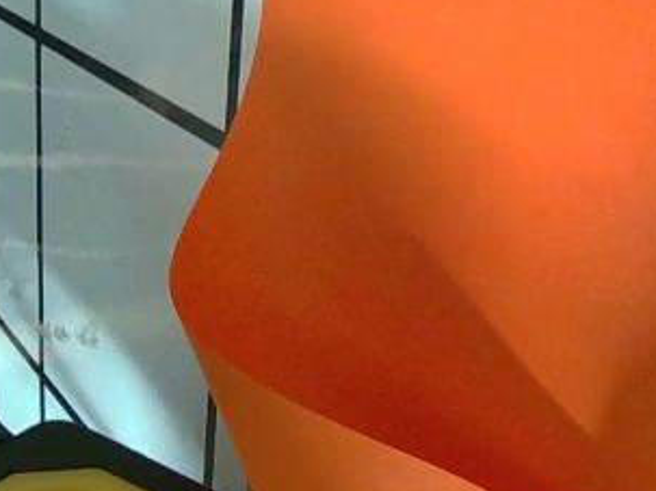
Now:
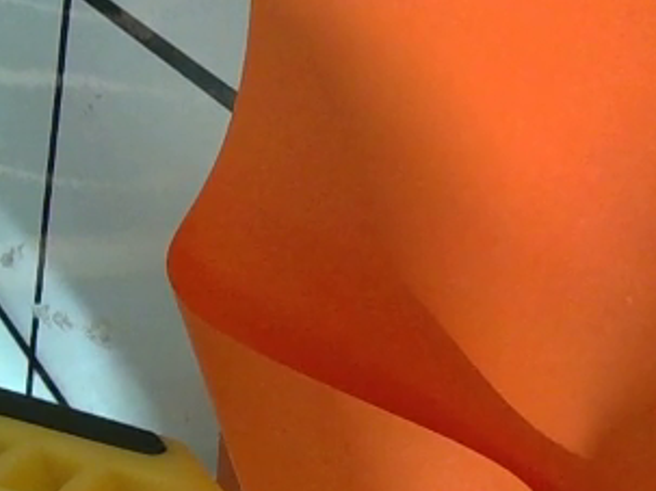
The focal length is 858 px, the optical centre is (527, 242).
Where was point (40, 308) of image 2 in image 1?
[43, 327]
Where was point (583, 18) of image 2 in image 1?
out of view
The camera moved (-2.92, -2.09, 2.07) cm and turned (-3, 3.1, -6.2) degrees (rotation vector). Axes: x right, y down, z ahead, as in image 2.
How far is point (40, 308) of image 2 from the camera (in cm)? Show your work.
Same point in image 1: (43, 327)
Lens distortion: small
With the camera's turn undone = (43, 327) rotated by (3, -3.1, 6.2) degrees = (-23, 227)
Shift in y = 227 - 308 = -81 px
Pixels from centre = 227 - 242 = -15 px
Depth = (focal length * move down - pixels from centre * move ahead) / shift = (858 * (-2.09) - (-15) * 2.07) / (-81) = (-1793.22 - (-31.05)) / (-81) = -1762.17 / (-81) = 21.8 cm
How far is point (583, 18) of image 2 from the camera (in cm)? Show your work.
Same point in image 1: out of view, so can't triangulate
Depth by eye: about 9.4 cm
